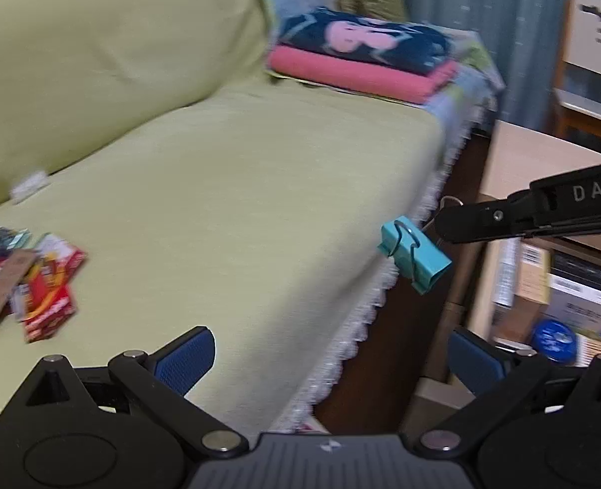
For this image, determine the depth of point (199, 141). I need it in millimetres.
680 mm
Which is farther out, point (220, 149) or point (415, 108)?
point (415, 108)
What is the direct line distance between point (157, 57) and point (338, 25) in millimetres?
455 mm
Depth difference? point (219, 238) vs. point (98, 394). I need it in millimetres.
365 mm
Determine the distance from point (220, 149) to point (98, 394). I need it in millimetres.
602 mm
